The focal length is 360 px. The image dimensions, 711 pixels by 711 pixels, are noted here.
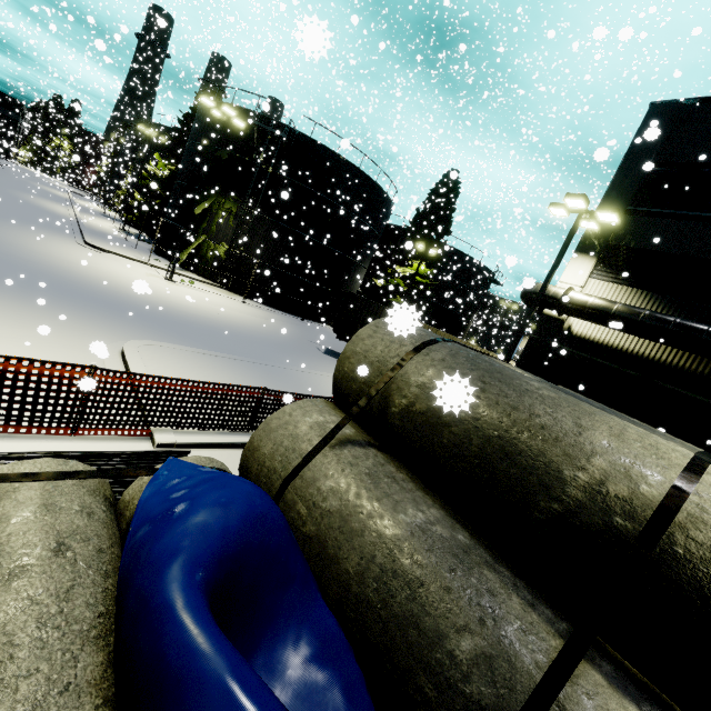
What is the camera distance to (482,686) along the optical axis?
2.73m

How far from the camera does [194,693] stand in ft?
4.14

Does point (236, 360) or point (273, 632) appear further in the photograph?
point (236, 360)

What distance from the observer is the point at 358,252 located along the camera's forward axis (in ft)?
100

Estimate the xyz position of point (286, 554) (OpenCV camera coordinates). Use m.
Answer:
(-0.43, 1.25, 2.22)

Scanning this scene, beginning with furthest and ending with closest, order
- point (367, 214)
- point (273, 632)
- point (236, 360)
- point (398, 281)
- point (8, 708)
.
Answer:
point (398, 281), point (367, 214), point (236, 360), point (273, 632), point (8, 708)

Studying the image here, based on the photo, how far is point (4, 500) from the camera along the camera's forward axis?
223 centimetres

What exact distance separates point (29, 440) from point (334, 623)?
5610 millimetres

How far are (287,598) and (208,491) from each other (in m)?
0.81

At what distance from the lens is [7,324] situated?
8.41 meters

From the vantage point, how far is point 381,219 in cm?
3158

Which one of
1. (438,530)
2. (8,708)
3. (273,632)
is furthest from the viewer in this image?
(438,530)

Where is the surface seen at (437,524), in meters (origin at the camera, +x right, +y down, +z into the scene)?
(0.89, 1.84, 3.86)

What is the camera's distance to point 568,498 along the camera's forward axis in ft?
10.9

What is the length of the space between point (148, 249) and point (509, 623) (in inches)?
1383

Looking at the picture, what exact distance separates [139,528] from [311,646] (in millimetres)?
1263

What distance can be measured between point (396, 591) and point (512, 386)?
102 inches

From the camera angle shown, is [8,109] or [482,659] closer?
[482,659]

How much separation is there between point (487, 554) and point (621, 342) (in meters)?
13.4

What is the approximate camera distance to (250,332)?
17.6 m

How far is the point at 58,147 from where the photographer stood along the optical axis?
7569cm

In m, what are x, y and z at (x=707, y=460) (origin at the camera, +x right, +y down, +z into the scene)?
(3.28, 0.98, 3.32)
